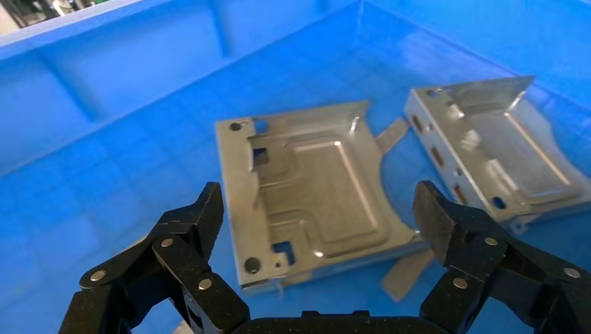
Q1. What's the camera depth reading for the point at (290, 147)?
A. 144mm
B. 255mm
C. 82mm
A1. B

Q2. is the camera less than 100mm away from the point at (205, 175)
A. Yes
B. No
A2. B

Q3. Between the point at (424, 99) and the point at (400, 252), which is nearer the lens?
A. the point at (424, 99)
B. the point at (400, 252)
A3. B

